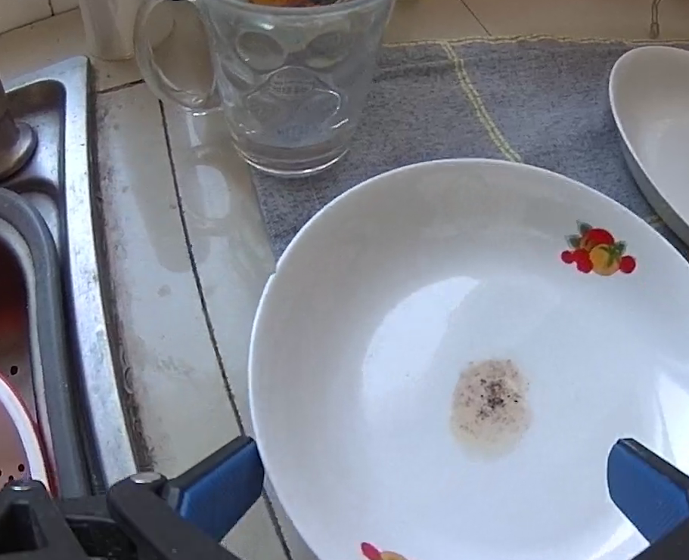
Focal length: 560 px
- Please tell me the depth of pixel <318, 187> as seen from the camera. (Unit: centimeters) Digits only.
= 24.6
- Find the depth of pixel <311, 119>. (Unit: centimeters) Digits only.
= 21.7
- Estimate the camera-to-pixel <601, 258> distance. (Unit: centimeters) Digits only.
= 21.4
